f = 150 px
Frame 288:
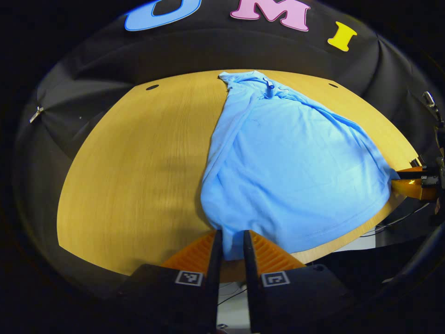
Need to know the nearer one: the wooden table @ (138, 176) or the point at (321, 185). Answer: The point at (321, 185)
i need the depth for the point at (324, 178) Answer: 6.1 inches
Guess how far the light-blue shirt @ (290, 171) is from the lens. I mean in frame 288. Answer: 6.5 inches
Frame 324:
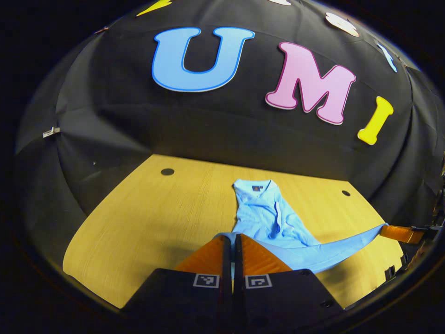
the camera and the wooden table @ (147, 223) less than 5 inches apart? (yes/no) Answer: No
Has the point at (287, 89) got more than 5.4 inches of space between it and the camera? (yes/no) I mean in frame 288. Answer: Yes
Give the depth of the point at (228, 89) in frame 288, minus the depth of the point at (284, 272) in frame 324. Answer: 10.7 inches
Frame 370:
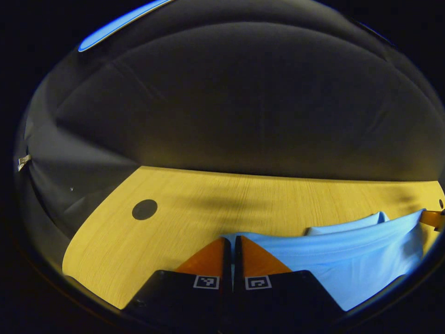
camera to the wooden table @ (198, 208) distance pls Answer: 9.2 inches
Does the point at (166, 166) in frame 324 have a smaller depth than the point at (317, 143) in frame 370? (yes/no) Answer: No
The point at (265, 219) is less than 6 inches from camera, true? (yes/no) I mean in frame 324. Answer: No
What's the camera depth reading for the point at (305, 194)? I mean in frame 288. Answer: 5.7 inches
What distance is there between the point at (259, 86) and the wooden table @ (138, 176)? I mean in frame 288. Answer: 14.1 inches
